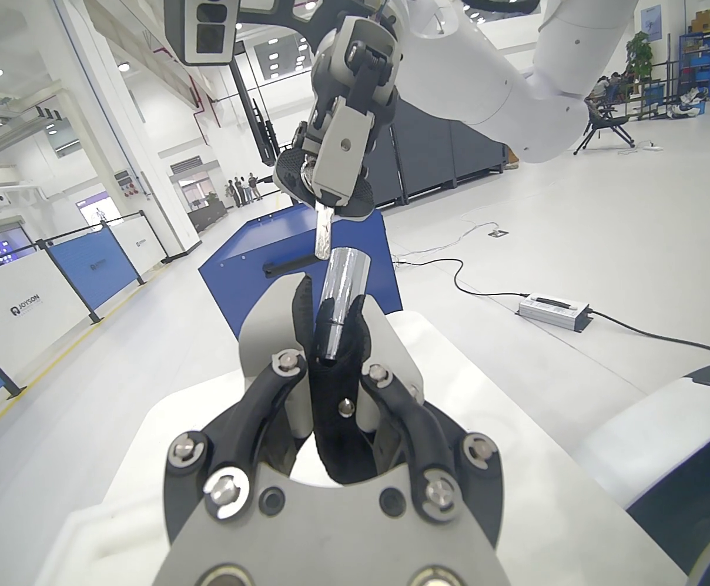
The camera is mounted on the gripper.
Q1. From the camera's point of view, is the shiny chrome cylinder lock at (339,282) more than 0.17 meters away?
(1) Yes (2) No
A1. 2

Q2. Do you think the surface at (78,461) or the small silver metal key at (322,236) is closer to the camera?
(1) the surface at (78,461) (2) the small silver metal key at (322,236)
A2. 2

Q3. Let me know the depth of the surface at (382,176).
(1) 4.0 meters (2) 1.1 meters (3) 7.8 meters (4) 2.1 meters
A3. 1

Q4. Which is the closer of the two, the surface at (545,213) or the surface at (556,404)?
(1) the surface at (545,213) (2) the surface at (556,404)
A4. 2

